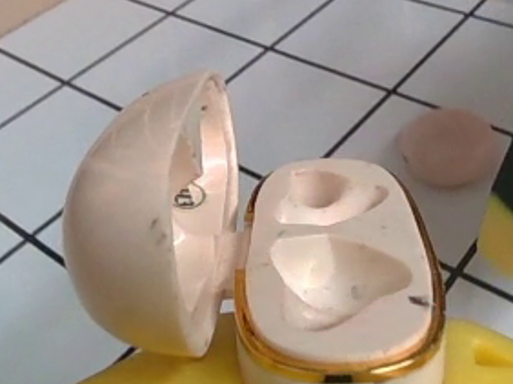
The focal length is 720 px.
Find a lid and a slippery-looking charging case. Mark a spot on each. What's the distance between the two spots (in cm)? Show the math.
Lid: pixel (151, 242), depth ≈ 6.5 cm
Slippery-looking charging case: pixel (330, 272), depth ≈ 8.4 cm
Difference in the image plane ≈ 1.8 cm
Depth difference = 8.4 - 6.5 = 1.9 cm
Straight-line distance = sqrt(difference in the image plane^2 + depth difference^2) = sqrt(1.8^2 + 1.9^2) = 2.6 cm
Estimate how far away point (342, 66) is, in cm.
47.2
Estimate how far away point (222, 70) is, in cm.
48.5
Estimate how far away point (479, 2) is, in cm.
51.6
